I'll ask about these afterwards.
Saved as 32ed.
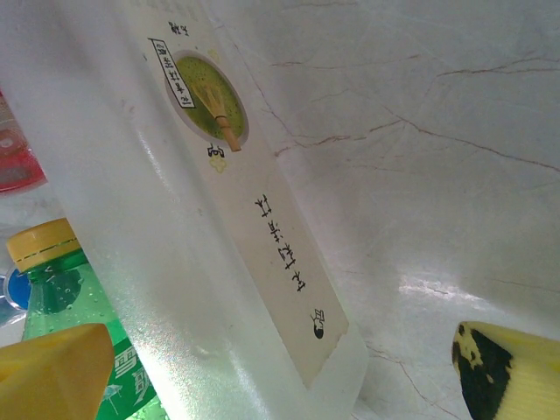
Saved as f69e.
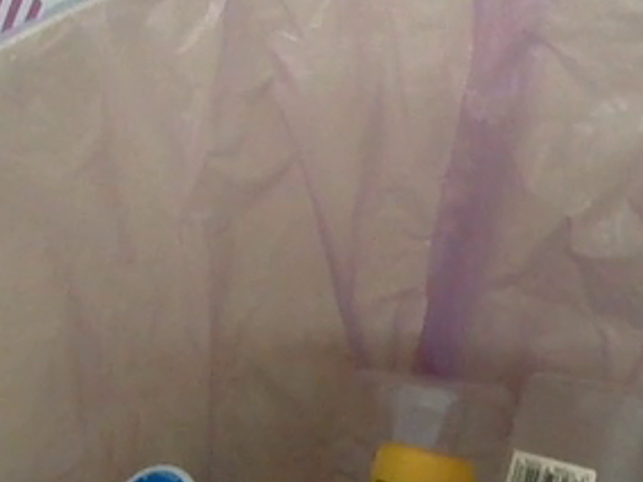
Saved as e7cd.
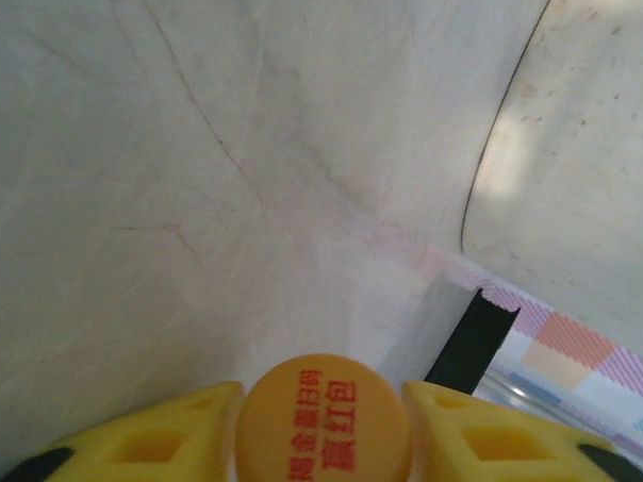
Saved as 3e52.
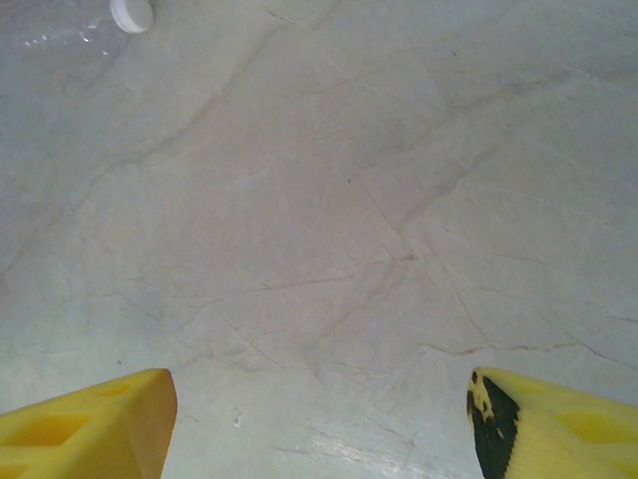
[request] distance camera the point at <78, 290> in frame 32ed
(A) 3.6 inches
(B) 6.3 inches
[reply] B
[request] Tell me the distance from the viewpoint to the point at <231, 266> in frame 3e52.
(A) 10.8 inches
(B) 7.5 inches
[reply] A
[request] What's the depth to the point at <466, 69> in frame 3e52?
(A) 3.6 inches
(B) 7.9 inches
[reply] B
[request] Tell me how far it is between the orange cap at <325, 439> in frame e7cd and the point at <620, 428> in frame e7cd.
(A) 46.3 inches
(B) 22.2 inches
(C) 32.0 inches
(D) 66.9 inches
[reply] C
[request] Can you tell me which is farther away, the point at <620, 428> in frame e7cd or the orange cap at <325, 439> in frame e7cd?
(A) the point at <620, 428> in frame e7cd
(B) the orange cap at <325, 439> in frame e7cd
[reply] A
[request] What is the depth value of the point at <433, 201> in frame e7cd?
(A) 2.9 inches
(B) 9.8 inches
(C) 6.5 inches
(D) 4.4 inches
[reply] C
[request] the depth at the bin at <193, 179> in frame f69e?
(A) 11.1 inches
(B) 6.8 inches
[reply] A
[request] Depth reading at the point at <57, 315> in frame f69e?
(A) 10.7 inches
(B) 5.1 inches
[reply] A
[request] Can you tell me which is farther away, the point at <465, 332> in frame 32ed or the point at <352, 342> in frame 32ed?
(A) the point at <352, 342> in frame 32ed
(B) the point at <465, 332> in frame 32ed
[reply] A
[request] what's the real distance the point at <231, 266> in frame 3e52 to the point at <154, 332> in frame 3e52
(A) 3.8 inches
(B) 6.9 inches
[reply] A
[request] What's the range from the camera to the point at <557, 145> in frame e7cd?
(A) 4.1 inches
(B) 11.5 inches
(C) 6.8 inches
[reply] C
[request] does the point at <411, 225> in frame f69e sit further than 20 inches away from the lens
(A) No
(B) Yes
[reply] A
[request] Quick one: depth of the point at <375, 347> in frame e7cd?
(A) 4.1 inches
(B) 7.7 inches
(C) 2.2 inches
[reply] B
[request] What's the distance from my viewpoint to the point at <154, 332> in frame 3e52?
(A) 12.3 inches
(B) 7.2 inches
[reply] A
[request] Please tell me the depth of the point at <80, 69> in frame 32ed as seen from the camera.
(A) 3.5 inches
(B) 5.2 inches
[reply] A
